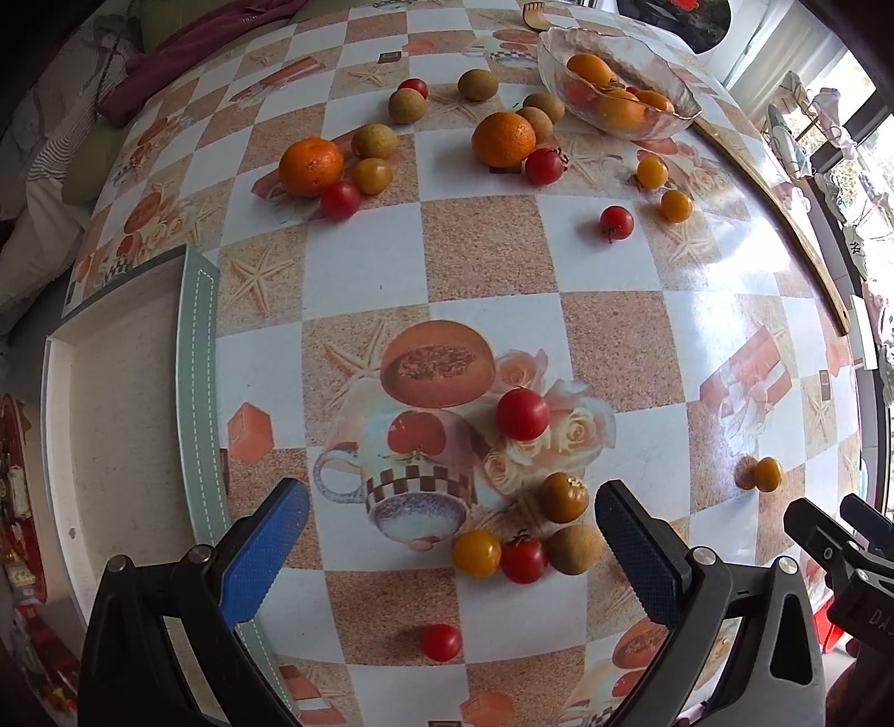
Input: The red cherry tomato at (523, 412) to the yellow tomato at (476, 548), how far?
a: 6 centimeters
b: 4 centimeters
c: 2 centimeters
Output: a
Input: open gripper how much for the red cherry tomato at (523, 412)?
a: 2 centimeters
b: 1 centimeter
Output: a
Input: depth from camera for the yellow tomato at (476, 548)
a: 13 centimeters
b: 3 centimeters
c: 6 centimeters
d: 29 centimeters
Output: a
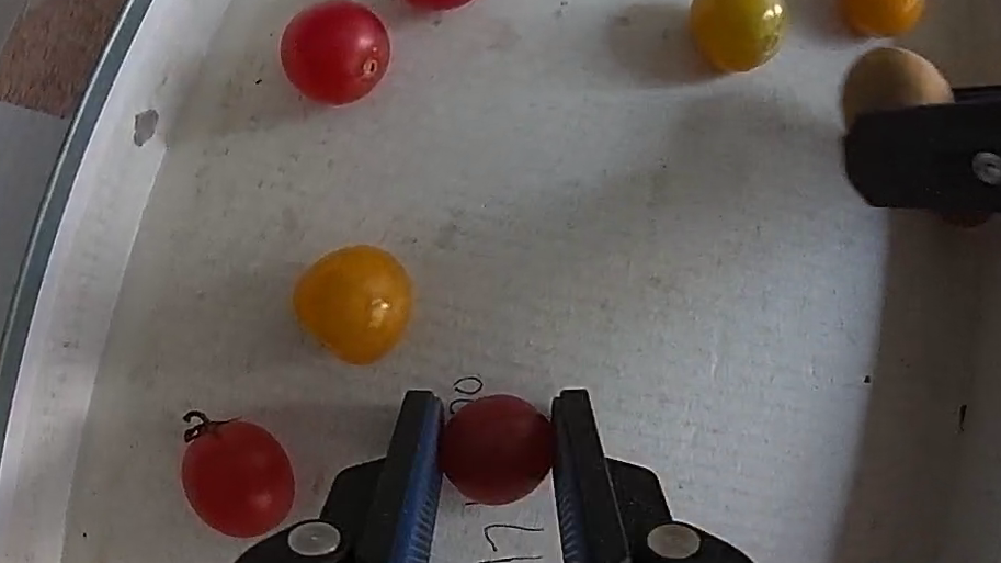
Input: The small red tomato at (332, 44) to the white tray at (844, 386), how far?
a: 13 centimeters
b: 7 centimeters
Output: a
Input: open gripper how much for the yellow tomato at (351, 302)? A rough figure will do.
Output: 2 centimeters
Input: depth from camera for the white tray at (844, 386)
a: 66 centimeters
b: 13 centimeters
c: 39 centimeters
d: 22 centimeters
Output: b
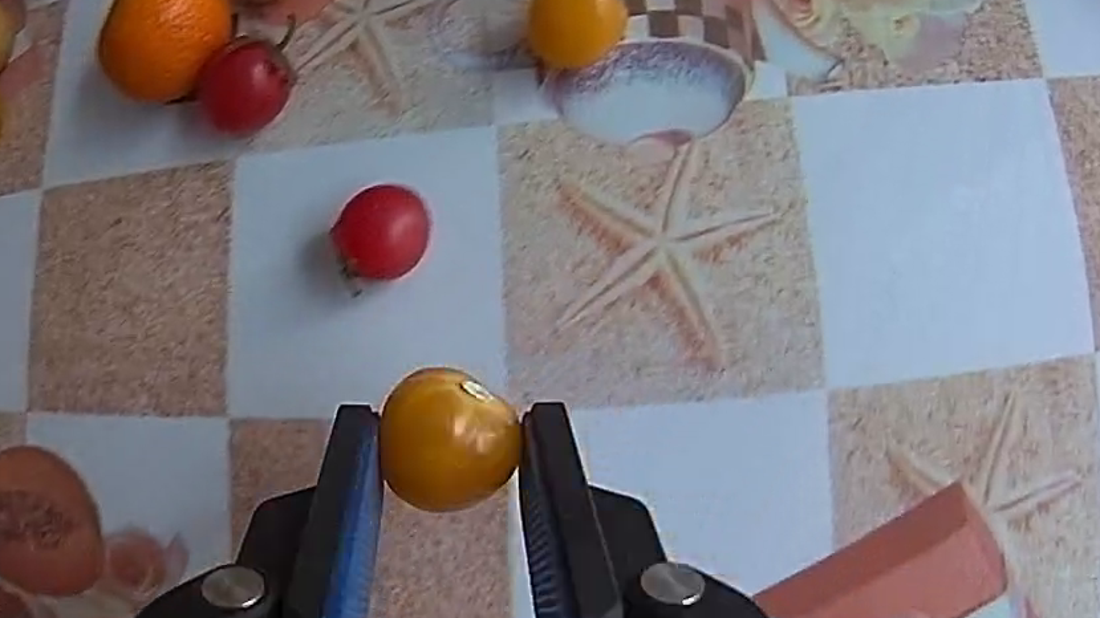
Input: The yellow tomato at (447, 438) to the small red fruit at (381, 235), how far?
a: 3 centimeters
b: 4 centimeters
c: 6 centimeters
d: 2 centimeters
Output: c
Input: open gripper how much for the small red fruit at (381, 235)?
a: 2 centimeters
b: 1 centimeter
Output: a
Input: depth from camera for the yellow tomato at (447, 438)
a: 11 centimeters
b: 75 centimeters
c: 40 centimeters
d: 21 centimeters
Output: a
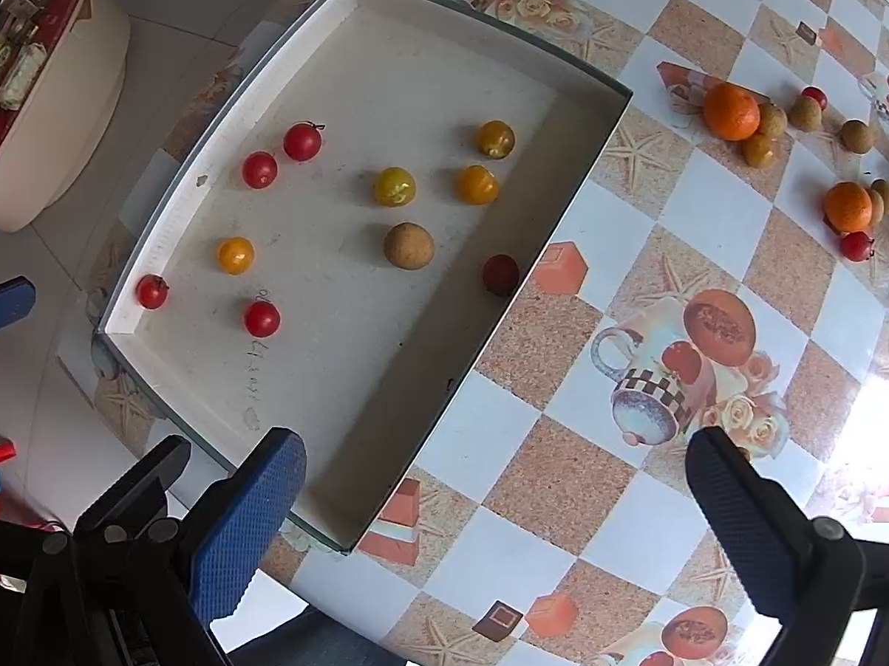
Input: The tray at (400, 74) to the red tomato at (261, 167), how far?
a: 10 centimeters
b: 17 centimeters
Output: a
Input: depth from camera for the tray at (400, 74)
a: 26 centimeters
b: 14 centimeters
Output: a
